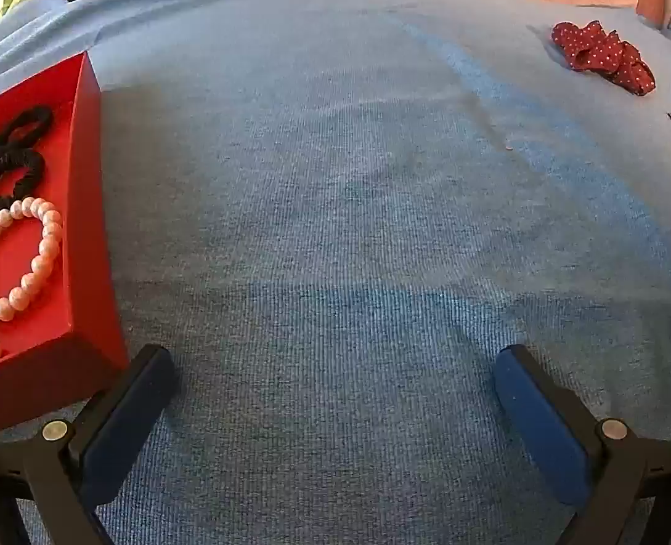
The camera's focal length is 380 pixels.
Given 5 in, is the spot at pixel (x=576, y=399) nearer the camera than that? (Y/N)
Y
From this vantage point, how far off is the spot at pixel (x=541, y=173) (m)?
0.157 m
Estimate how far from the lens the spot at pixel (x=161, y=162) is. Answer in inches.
6.6 in
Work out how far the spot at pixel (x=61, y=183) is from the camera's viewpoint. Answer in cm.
16.0 cm
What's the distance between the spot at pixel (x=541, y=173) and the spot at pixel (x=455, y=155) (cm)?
4.4 cm
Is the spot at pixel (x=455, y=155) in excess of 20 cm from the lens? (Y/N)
N
